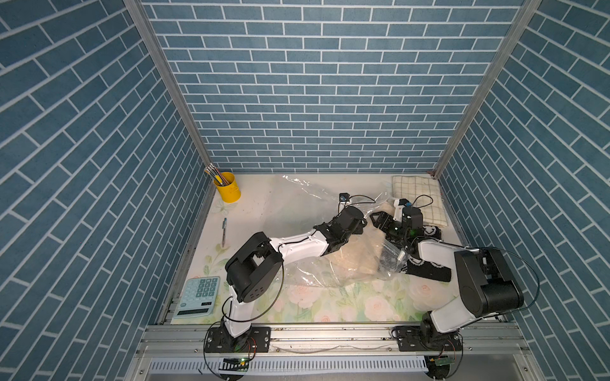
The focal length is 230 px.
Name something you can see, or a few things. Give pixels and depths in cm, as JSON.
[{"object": "aluminium front rail", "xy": [339, 350], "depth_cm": 74.0}, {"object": "yellow pen cup", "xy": [230, 192], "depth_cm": 105.3}]
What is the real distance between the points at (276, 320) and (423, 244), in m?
0.539
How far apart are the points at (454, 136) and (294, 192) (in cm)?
79.2
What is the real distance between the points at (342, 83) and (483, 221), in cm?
78.4
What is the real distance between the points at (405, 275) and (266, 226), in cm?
59.1
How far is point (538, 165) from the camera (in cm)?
69.9
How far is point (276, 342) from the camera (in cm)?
75.9
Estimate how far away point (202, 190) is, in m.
1.166
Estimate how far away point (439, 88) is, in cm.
92.1
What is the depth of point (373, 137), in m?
1.093
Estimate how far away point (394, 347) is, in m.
0.742
